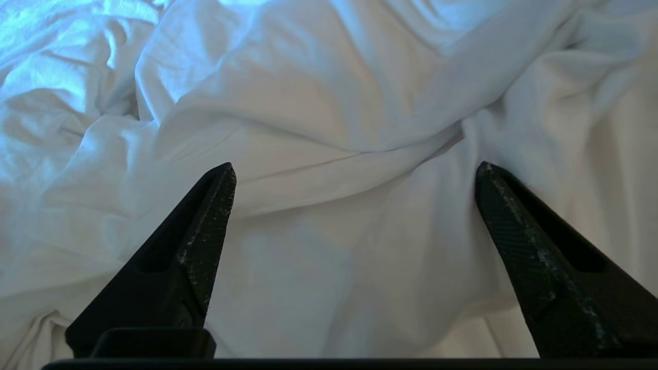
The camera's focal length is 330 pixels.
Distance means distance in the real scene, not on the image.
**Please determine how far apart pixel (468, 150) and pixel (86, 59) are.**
27.1 centimeters

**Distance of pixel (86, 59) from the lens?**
24.3 centimeters

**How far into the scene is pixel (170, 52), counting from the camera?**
24.3 centimeters

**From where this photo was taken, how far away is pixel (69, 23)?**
26.4 centimeters

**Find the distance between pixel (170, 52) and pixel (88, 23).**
8.2 centimeters

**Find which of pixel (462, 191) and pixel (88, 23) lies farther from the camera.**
pixel (88, 23)

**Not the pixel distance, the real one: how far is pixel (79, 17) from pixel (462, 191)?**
32.1 centimeters

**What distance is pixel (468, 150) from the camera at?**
12.1 centimeters

